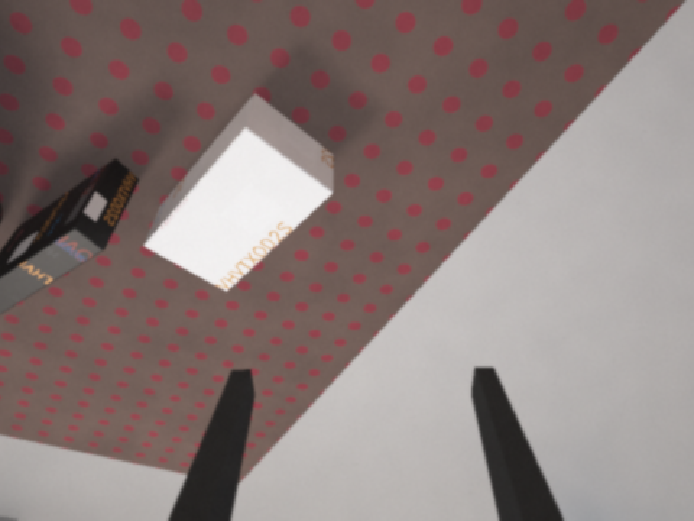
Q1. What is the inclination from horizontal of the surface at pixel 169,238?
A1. 0 deg.

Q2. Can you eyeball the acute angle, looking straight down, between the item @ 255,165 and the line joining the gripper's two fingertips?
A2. 46 deg.

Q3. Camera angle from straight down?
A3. 42 deg.

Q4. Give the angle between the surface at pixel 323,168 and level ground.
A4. 90 deg.

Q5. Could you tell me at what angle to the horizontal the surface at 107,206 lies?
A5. 90 deg.

